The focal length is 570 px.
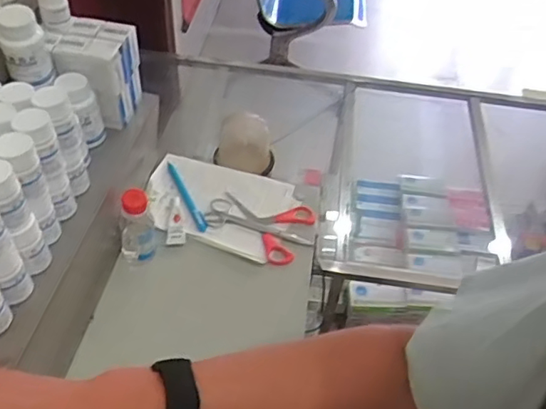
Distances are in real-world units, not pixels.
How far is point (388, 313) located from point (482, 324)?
2.943ft

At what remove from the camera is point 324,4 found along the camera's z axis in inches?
87.24

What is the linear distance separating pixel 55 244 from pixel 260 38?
2.260m

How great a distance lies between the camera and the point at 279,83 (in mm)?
1366

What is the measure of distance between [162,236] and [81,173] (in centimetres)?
15.8

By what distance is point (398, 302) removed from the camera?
123.1 centimetres

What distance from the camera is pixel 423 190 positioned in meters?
1.468

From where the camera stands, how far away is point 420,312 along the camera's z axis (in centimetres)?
123.5

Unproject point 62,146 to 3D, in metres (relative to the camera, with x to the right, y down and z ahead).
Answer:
(-0.205, -0.056, 0.552)

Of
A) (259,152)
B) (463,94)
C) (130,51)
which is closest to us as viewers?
(130,51)

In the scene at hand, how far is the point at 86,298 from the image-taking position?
0.639m

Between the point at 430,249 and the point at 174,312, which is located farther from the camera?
the point at 430,249

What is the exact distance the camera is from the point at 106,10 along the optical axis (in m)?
2.359

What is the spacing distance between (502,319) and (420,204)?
3.604ft

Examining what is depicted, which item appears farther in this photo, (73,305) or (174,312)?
(174,312)

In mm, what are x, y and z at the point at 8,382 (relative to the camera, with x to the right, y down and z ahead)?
(-178, 120, 381)

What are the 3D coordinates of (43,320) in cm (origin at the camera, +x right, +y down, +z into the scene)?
(-22.1, 11.2, 54.7)

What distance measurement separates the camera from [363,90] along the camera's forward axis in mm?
1306

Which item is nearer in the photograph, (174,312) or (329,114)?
(174,312)

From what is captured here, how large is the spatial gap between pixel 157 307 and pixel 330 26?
1.812 m

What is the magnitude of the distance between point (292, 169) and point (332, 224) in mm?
209

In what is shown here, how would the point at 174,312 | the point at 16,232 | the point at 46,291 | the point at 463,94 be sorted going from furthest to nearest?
the point at 463,94
the point at 174,312
the point at 46,291
the point at 16,232

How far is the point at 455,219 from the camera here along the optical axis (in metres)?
1.423
